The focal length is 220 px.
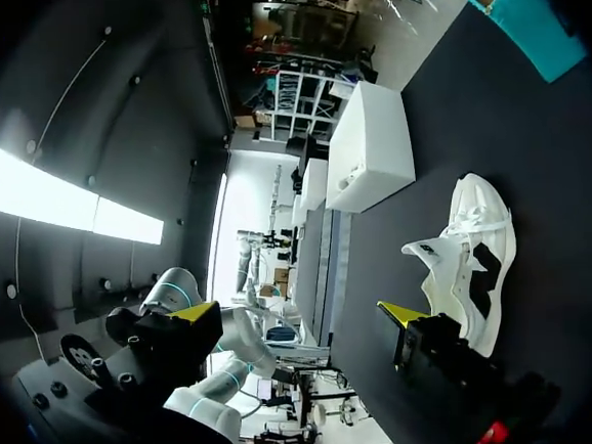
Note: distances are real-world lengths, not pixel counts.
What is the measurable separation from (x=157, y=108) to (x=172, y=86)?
528 mm

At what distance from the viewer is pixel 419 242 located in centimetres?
21.6

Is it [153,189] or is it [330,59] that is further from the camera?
[153,189]

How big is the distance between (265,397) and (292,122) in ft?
21.038

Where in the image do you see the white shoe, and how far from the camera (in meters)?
(468,253), 0.205 meters

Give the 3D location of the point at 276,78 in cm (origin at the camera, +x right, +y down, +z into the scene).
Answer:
(-31.5, -222.5, 277.8)

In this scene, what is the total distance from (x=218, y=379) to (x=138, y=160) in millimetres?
3373

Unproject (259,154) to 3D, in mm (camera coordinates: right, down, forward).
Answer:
(-869, -1605, 4920)

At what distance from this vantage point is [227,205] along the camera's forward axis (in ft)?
15.795

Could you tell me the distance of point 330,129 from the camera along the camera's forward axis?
4.448 meters

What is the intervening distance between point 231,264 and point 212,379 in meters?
4.329

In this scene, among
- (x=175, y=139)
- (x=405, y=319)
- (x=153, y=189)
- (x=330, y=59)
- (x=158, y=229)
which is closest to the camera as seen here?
(x=405, y=319)

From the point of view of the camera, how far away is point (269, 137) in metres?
4.888

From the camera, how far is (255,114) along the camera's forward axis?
4245 mm

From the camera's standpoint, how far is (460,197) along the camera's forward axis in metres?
0.250

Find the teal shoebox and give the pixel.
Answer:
(530,17)

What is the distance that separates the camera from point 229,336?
16.34 inches

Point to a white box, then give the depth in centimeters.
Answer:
(371,149), 45.4 centimeters

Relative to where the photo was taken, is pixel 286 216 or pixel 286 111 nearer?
pixel 286 111

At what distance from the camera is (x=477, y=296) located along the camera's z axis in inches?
7.27
